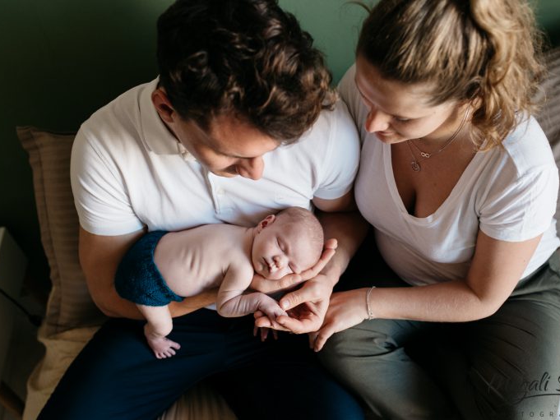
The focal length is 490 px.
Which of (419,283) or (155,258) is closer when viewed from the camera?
(155,258)

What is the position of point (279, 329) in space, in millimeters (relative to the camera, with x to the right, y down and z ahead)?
(-2, 274, 1133)

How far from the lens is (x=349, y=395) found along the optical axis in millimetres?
1249

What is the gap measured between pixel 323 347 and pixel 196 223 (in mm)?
464

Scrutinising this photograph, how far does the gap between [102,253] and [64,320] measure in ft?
1.39

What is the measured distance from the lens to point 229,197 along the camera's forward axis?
1.20m

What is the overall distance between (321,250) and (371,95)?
15.5 inches

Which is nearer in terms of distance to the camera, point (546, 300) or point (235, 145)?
point (235, 145)

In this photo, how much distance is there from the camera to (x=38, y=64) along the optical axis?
1.31 meters

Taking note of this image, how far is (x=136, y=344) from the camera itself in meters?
1.30

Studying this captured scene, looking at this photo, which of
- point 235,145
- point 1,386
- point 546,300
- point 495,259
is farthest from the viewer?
point 1,386

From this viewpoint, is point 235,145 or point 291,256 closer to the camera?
point 235,145

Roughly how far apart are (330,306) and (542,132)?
64cm

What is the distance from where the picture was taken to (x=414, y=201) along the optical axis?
3.89 ft

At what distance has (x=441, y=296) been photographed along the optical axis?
1215 mm

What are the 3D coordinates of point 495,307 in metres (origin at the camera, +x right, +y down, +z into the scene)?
(0.52, 0.24, 1.19)

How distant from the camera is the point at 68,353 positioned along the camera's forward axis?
145 cm

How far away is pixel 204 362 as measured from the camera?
131 cm

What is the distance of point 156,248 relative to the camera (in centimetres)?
115

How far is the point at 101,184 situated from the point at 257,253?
1.24 feet

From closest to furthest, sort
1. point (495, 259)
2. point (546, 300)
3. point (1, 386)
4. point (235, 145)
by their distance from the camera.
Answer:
point (235, 145)
point (495, 259)
point (546, 300)
point (1, 386)

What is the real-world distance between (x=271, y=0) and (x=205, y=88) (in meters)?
0.19

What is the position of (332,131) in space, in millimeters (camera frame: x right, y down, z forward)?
(122, -183, 1142)
